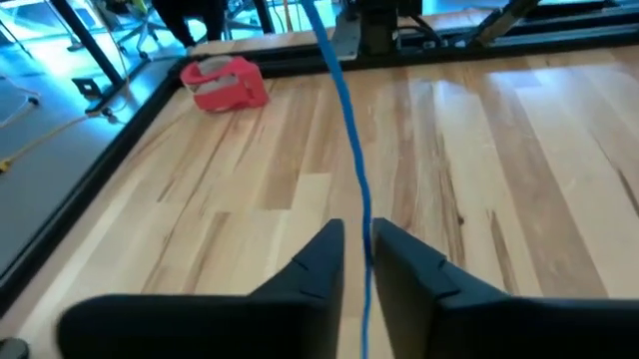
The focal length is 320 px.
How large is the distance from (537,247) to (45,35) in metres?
5.138

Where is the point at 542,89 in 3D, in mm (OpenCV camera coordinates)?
(283, -121, 412)

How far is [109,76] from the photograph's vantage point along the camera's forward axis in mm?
2778

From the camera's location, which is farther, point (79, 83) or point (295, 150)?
point (79, 83)

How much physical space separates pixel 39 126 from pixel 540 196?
3.430 m

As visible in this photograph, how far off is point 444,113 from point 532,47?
190 mm

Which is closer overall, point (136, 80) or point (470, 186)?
point (470, 186)

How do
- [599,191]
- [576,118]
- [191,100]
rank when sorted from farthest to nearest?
1. [191,100]
2. [576,118]
3. [599,191]

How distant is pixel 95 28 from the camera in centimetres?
305.6

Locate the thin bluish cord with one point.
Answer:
[349,131]

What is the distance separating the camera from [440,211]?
12.28 inches

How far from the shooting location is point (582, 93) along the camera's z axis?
1.287ft

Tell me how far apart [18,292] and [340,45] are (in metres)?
0.527

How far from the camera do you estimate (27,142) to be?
8.021 ft

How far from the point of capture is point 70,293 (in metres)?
0.326

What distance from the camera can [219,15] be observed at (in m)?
2.476

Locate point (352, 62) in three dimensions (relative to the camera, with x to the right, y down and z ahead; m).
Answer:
(0.048, -0.193, 0.515)

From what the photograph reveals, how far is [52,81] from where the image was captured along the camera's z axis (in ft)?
10.535
